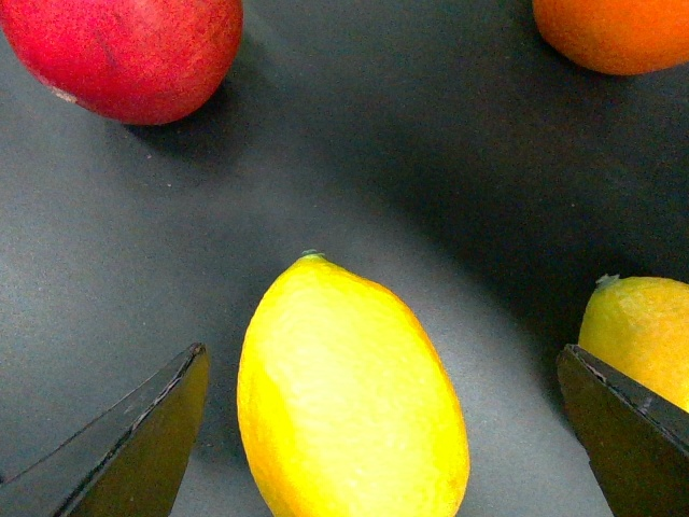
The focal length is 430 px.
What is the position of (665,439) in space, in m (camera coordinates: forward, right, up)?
(0.070, 0.053, -0.029)

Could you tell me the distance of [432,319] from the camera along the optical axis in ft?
0.559

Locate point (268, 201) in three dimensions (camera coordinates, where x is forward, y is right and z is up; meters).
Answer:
(0.176, -0.031, 0.026)

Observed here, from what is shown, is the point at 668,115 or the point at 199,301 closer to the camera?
the point at 199,301

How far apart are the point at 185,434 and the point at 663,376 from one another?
5.28 inches

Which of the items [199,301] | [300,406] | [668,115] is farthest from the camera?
[668,115]

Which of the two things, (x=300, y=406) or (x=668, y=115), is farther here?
(x=668, y=115)

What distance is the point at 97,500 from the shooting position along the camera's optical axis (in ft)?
0.205

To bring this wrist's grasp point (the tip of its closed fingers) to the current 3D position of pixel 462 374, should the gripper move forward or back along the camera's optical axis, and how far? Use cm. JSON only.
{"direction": "forward", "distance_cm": 6.5}

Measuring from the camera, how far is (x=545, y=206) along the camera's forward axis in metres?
0.186

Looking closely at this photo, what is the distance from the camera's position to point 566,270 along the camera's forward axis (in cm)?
18.0

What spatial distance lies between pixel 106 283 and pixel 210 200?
0.167 ft

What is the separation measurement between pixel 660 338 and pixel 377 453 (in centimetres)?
9.7

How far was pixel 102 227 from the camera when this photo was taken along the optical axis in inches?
6.64

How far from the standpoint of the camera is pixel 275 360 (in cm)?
10.8

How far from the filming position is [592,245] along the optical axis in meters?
0.183

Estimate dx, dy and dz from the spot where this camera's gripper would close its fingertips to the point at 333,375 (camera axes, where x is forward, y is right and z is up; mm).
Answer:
(4, -11, -5)

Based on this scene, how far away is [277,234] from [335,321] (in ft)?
0.239

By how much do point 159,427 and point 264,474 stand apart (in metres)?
0.040

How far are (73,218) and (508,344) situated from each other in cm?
18.0

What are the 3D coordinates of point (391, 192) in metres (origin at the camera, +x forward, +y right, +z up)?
(0.182, 0.020, 0.030)

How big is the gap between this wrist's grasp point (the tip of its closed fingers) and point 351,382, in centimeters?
1.0

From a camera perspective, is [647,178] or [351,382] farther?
[647,178]

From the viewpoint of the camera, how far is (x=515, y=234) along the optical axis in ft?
0.597

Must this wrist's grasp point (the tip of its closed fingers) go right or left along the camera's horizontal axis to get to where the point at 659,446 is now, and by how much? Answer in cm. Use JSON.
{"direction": "right", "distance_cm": 4.5}

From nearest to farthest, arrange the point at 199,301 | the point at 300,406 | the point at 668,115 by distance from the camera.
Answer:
the point at 300,406 < the point at 199,301 < the point at 668,115

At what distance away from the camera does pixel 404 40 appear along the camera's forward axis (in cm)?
20.0
